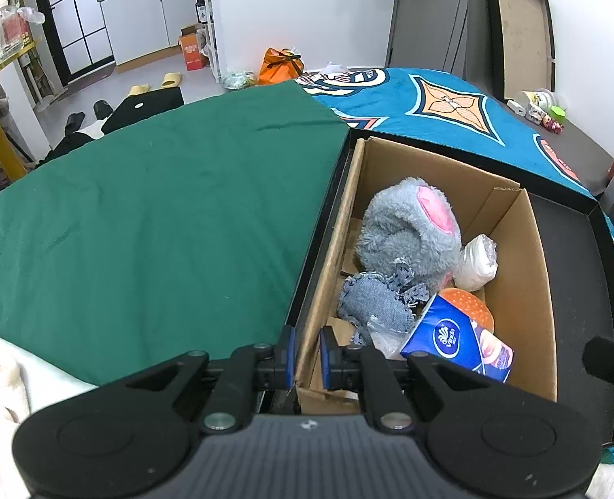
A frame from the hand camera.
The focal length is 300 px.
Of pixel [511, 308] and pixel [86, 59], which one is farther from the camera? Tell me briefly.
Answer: Looks like pixel [86, 59].
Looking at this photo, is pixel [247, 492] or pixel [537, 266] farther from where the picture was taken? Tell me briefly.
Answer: Pixel [537, 266] is farther.
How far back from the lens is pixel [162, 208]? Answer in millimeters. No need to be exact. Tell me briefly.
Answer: The camera is 332 millimetres from pixel [162, 208].
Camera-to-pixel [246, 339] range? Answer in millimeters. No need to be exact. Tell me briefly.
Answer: It's about 241 millimetres away.
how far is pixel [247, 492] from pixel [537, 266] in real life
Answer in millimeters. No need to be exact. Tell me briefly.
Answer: About 220 millimetres, straight-line.
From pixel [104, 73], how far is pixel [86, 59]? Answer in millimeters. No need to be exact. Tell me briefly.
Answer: Roughly 407 millimetres in a straight line.
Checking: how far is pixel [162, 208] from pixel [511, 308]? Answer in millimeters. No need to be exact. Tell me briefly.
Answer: They're about 374 millimetres apart.
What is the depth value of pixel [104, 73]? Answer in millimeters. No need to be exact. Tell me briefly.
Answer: Maybe 1893 millimetres.
